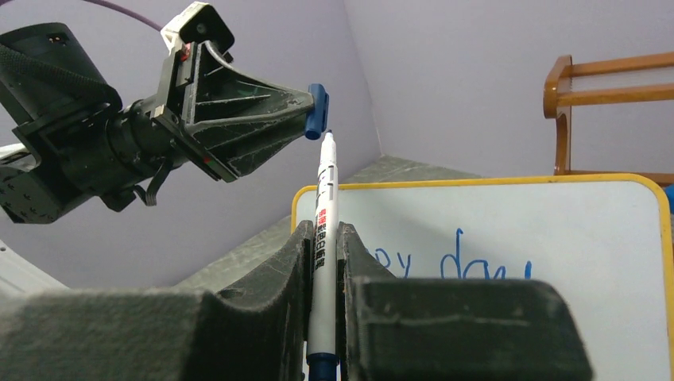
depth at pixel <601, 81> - 34 cm
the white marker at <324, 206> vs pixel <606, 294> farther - pixel <606, 294>
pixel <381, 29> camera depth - 84 cm
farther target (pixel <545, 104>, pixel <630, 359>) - pixel <545, 104>
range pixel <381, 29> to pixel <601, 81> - 59 cm
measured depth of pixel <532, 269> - 29 cm
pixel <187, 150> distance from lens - 23 cm
